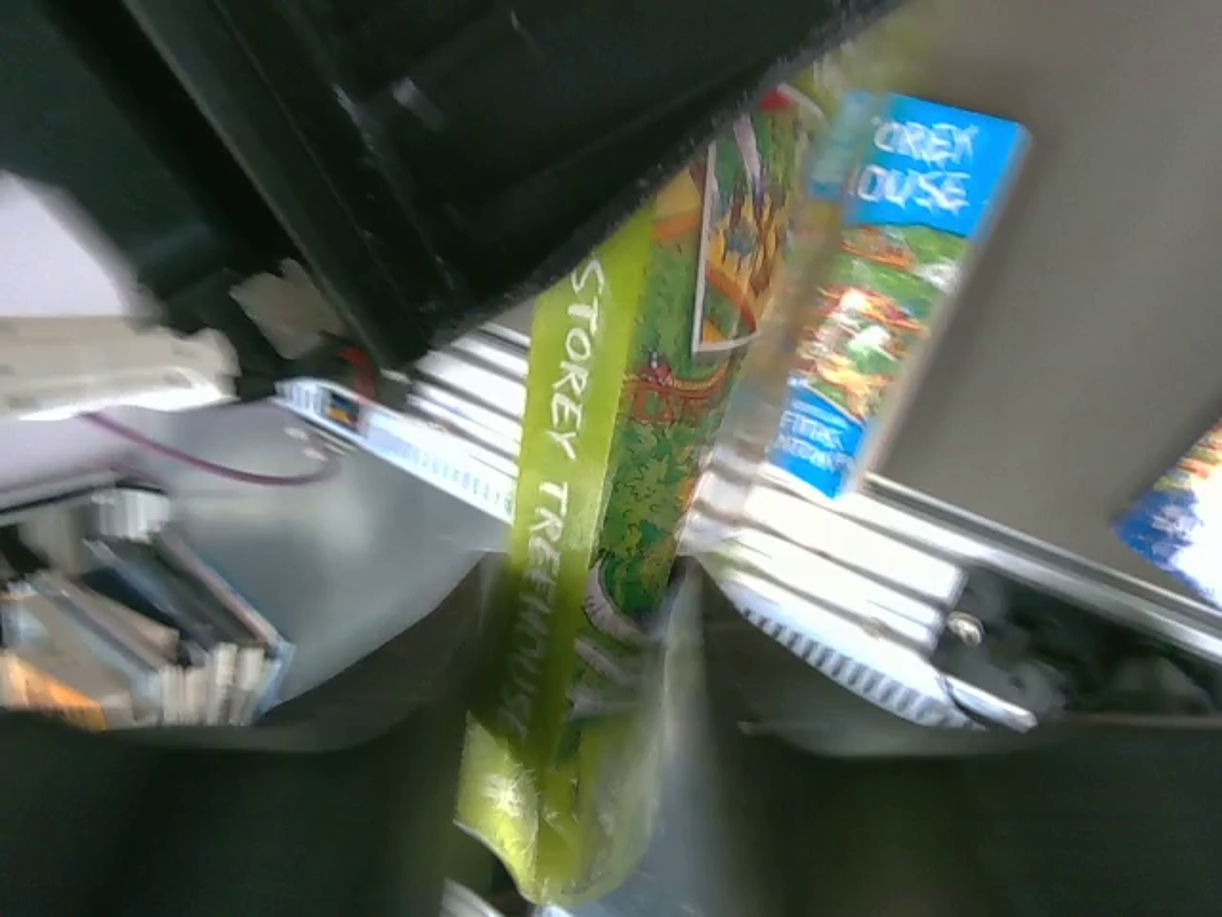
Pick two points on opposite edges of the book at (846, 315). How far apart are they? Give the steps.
Real size ≈ 19.9 cm
Endpoints: (775, 469), (944, 105)
Size in the image = √((944 − 775)² + (469 − 105)²) = 401 px
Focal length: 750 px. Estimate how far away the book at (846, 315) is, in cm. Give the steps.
Distance from the camera = focal length × real size ÷ size in the image = 750 × 19.9 ÷ 401 = 37.2 cm
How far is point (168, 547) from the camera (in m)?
0.82
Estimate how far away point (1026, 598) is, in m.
0.41
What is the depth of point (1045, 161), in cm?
35.3
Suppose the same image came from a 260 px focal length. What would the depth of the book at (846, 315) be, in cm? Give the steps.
Distance from the camera = focal length × real size ÷ size in the image = 260 × 19.9 ÷ 401 = 12.9 cm
